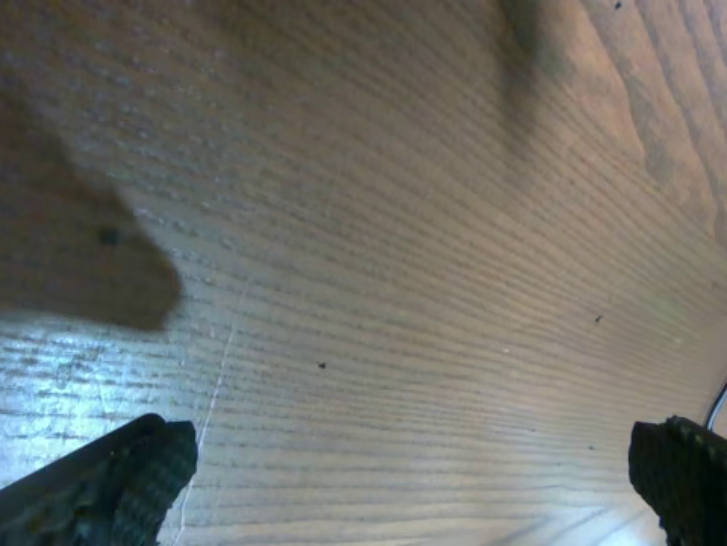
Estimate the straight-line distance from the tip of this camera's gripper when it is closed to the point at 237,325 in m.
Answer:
0.052

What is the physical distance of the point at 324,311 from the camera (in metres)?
0.133

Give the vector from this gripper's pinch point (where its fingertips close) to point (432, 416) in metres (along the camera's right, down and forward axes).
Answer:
(0.016, 0.018, 0.083)

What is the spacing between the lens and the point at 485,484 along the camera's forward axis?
0.222 m

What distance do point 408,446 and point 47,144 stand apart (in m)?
0.142

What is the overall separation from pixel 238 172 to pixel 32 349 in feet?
0.174

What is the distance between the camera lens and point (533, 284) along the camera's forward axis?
0.563ft

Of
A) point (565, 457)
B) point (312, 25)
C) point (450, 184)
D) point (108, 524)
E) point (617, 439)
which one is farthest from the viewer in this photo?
point (617, 439)

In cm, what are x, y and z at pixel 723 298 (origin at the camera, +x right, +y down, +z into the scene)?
(21.0, 1.5, 26.5)

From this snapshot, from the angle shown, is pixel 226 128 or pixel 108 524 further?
pixel 226 128

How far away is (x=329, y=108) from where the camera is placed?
0.357 feet

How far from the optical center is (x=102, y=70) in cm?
8.8

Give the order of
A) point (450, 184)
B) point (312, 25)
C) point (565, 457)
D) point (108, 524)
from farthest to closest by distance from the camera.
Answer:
point (565, 457) → point (450, 184) → point (312, 25) → point (108, 524)

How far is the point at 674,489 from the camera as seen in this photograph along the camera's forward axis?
0.074 m

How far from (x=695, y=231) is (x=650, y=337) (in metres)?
0.059

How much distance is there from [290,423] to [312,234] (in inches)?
2.32

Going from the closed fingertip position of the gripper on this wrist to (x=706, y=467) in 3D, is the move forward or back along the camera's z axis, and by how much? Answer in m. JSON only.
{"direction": "back", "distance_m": 0.026}

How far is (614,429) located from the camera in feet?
0.885

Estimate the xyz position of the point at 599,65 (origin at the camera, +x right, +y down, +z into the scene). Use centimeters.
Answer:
(7.0, -6.2, 13.9)

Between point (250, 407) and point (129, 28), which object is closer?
point (129, 28)

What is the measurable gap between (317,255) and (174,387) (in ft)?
0.151

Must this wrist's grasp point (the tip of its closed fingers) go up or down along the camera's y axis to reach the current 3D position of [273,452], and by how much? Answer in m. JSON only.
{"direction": "down", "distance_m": 0.019}

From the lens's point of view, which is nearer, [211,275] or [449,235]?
[211,275]

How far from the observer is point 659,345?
248mm

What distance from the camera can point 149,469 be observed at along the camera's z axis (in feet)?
0.276

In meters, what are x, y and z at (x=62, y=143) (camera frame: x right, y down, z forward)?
(-0.052, -0.022, 0.090)
